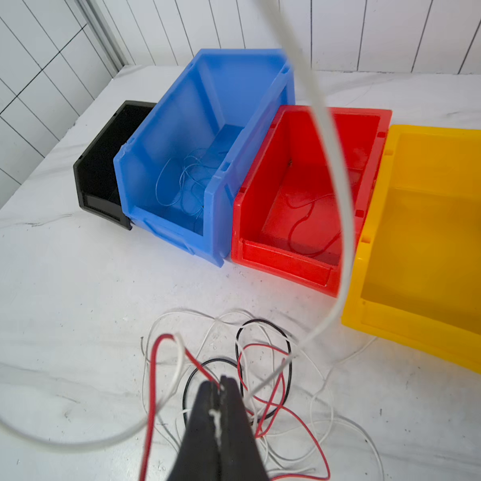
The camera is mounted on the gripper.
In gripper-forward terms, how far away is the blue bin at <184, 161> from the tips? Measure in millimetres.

356 mm

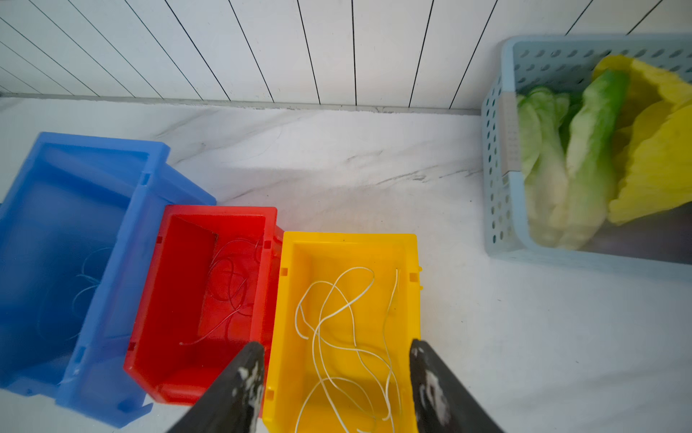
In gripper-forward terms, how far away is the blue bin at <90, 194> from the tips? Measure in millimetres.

211 mm

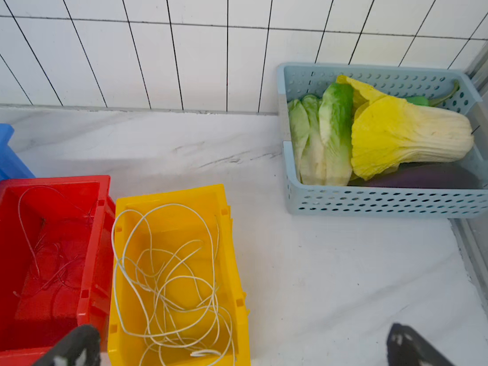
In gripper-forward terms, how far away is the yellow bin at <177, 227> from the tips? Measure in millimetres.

253 mm

